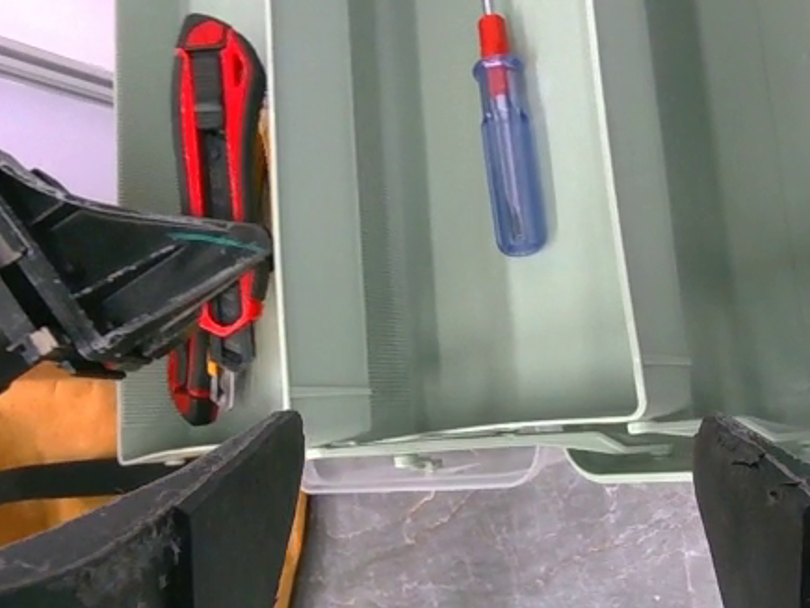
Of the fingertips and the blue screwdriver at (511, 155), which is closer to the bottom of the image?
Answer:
The fingertips are nearer the bottom of the image than the blue screwdriver at (511, 155).
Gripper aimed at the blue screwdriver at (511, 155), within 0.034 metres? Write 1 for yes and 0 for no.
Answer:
0
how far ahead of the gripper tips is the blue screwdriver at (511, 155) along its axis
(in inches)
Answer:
8.0 inches more.
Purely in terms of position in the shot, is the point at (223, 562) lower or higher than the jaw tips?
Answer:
The point at (223, 562) is lower in the shot.
